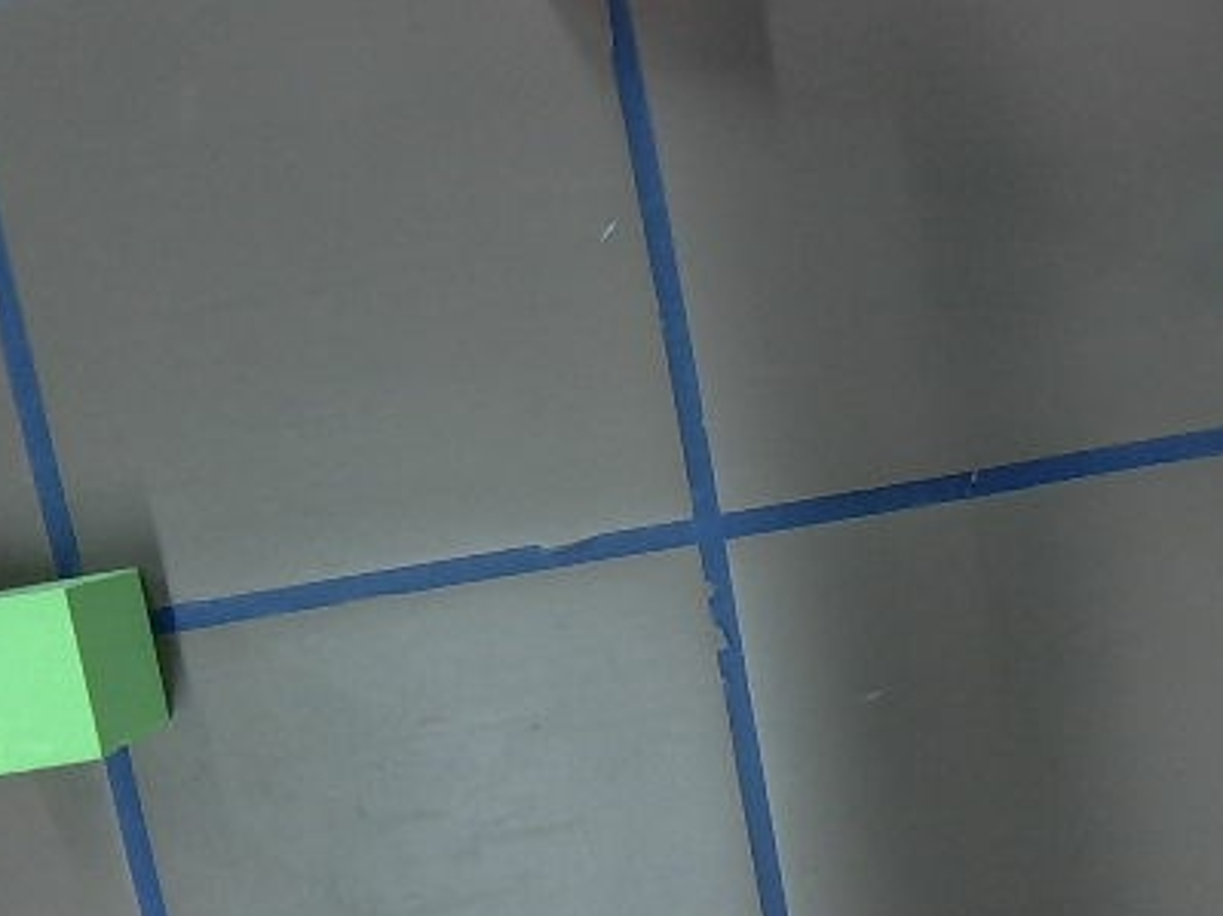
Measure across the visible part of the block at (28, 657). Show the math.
Real span: about 5.7 cm
Edges: (15, 592), (51, 763)
Span in pixels = sqrt((51 - 15)^2 + (763 - 592)^2) = 175 px
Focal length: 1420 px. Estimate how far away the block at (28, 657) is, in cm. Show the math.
Depth = focal length * real span / span in pixels = 1420 * 5.7 / 175 = 46.3 cm
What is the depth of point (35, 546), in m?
0.519
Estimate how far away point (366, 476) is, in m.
0.516
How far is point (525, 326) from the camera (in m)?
0.509
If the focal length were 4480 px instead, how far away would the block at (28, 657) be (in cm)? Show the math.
Depth = focal length * real span / span in pixels = 4480 * 5.7 / 175 = 145.9 cm
